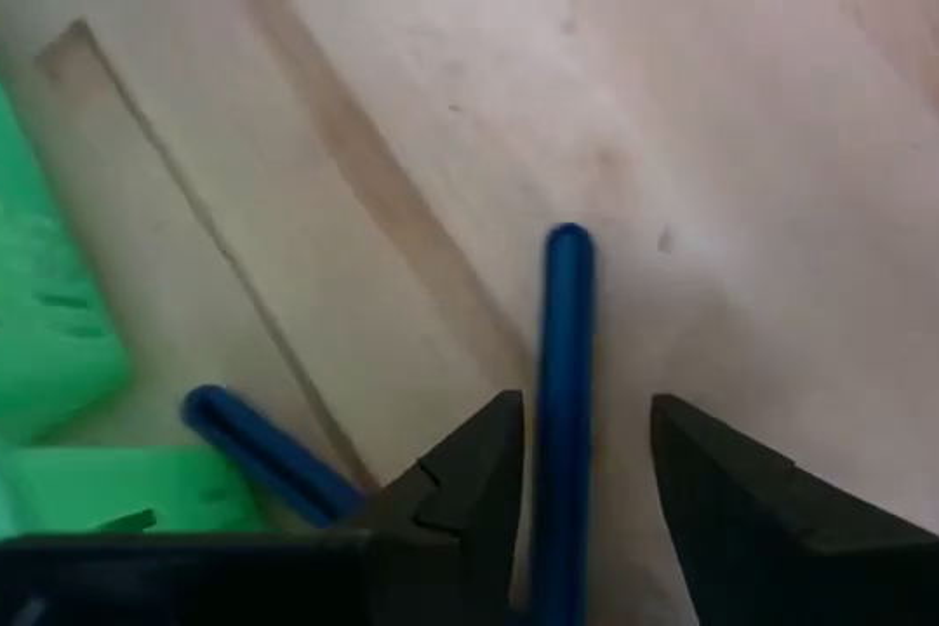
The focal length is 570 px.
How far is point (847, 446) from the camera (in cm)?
10.3
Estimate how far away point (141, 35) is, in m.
0.133
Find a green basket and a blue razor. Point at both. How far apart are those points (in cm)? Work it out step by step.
Green basket: pixel (39, 348), depth ≈ 10.0 cm
Blue razor: pixel (564, 418), depth ≈ 10.2 cm
Difference across the image ≈ 9.5 cm
Depth difference = 10.2 - 10.0 = 0.2 cm
Distance = √(difference across the image² + depth difference²) = √(9.5² + 0.2²) = 9.5 cm
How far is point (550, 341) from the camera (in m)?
0.105
